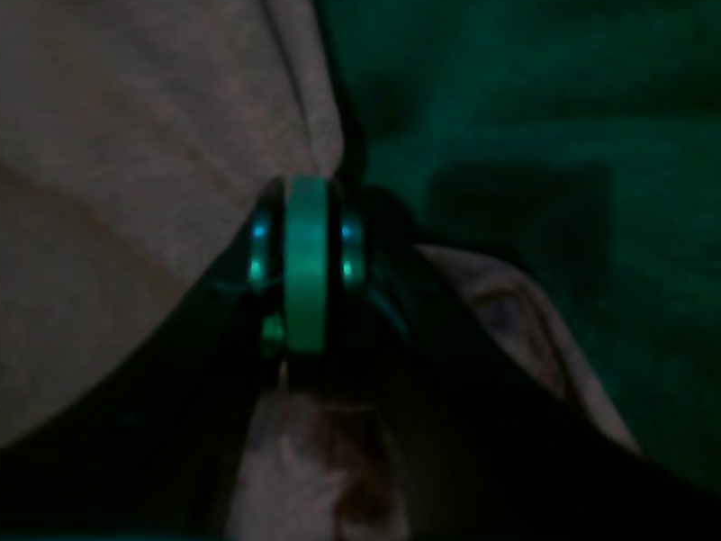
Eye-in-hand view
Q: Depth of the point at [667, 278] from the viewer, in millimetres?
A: That's 126 millimetres.
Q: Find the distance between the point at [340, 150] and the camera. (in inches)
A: It's 4.9 inches away.
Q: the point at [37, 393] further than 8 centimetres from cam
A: Yep
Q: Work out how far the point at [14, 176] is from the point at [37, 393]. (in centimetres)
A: I get 8.0 centimetres.
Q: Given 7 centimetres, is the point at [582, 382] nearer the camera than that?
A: Nope
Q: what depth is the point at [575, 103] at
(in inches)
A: Estimated at 4.7 inches.
